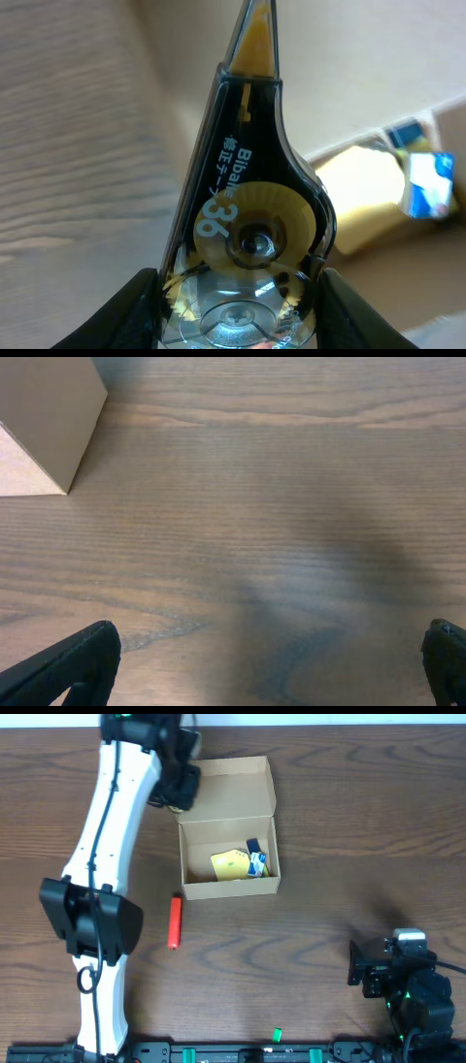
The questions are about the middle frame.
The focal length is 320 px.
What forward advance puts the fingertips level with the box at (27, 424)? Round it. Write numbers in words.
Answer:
Fifteen centimetres
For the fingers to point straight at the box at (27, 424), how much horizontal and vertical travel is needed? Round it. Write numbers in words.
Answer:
Sixteen centimetres left; five centimetres up
